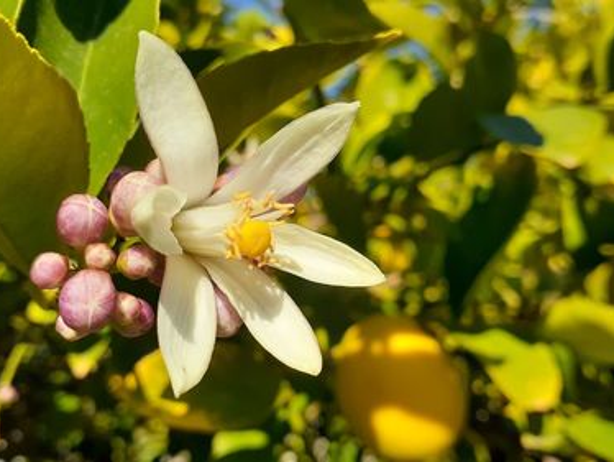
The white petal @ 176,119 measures 0.8 centimeters across.
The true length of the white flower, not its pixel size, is 4.6 centimeters.
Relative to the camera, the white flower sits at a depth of 20.7 centimeters.
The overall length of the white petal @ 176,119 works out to 2.2 centimeters.
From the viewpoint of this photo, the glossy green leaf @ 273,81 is 21.5 centimeters away.
